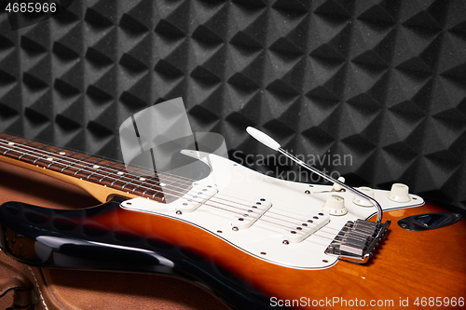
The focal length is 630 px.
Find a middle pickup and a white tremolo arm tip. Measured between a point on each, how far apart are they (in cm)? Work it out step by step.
Middle pickup: at (251, 214), depth ≈ 53.2 cm
White tremolo arm tip: at (263, 138), depth ≈ 57.9 cm
Gap across the image ≈ 6.7 cm
Depth gap = 57.9 − 53.2 = 4.7 cm
Straight-line distance = √(gap across the image² + depth gap²) = √(6.7² + 4.7²) = 8.2 cm
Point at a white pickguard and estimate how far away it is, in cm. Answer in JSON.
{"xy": [283, 204], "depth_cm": 55.8}
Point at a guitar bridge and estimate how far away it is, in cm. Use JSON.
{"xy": [358, 240], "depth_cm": 48.7}
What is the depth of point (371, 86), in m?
0.612
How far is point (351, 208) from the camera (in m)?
0.551
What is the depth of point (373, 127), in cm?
62.6
